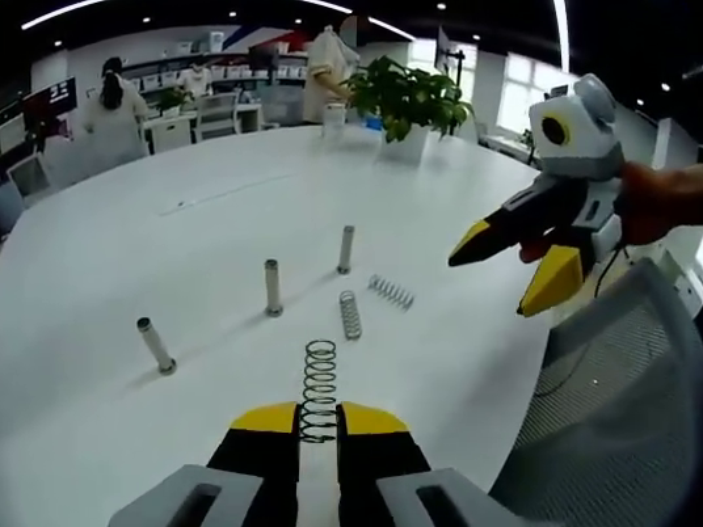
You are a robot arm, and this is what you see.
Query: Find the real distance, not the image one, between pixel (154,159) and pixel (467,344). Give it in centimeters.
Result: 102.0
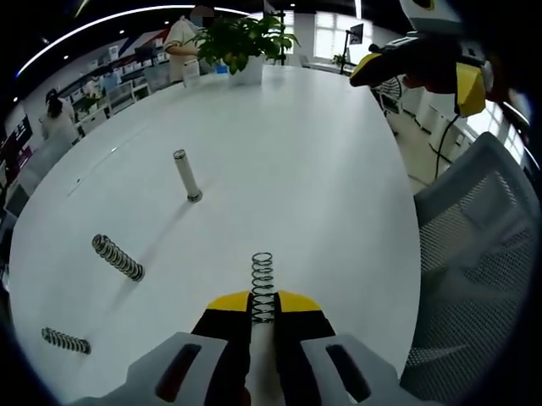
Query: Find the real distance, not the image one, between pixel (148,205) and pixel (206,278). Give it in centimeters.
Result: 11.8
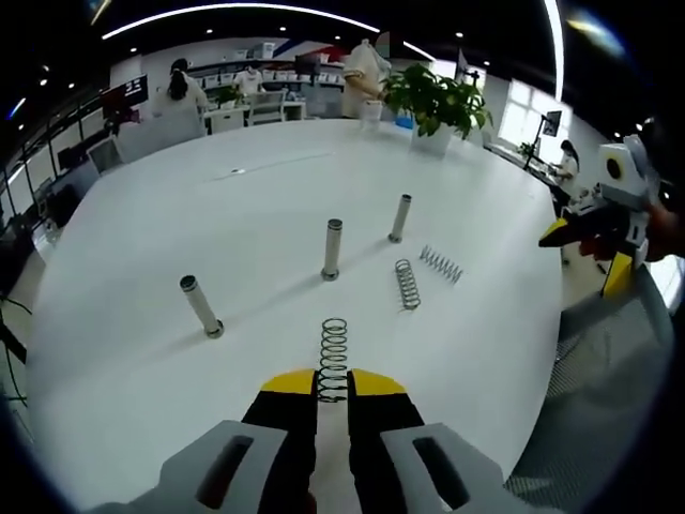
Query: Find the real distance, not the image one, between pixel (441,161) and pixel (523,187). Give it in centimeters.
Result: 44.8
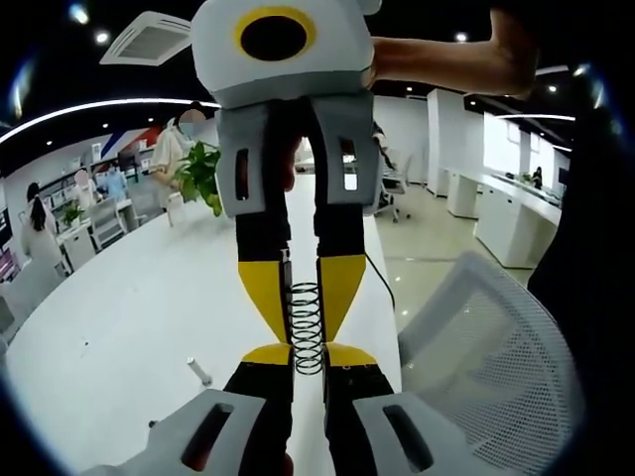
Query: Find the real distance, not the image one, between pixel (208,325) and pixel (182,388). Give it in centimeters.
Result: 13.0
